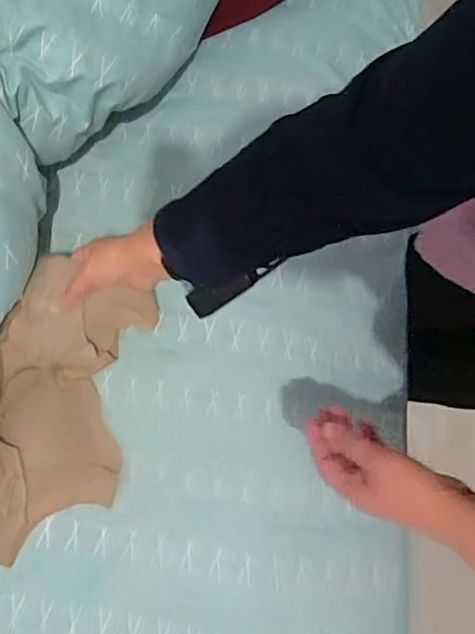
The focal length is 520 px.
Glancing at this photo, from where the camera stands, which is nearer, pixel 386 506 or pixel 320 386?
pixel 386 506

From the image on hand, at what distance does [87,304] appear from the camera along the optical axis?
58.5 centimetres

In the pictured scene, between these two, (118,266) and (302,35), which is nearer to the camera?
(118,266)

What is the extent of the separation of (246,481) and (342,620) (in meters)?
0.189

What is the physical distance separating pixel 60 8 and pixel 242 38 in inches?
12.78

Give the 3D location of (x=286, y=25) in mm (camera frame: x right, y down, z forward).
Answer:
(78, -446, 744)

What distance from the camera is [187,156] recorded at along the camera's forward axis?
2.321 feet

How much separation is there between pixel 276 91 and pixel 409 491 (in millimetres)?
524

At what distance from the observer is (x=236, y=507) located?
0.706 meters

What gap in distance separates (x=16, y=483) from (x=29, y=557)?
0.085 metres

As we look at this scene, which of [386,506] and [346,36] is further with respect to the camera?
[346,36]

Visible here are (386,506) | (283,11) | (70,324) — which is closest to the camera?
(386,506)

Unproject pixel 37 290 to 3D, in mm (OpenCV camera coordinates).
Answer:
(-234, -33, 593)

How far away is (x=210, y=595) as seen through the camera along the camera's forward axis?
702 millimetres

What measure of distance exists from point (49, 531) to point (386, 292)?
1.728 feet

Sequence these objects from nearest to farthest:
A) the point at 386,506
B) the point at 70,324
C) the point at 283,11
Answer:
the point at 386,506 < the point at 70,324 < the point at 283,11

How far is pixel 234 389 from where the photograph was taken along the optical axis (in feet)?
2.309

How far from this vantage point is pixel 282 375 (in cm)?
72.4

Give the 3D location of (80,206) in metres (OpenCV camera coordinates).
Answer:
(-0.216, -0.154, 0.683)

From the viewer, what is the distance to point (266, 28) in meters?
0.733

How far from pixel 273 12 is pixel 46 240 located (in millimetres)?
485

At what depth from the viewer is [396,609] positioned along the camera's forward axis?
0.780 meters

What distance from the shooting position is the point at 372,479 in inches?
19.84
